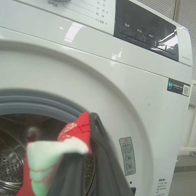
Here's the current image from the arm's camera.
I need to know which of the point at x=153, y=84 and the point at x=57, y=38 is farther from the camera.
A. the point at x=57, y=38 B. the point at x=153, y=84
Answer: B
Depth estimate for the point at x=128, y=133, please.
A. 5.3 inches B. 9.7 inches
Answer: B
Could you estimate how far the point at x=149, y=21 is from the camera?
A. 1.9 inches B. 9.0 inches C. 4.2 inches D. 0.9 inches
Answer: B
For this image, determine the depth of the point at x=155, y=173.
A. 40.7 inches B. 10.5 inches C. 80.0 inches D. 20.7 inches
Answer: B
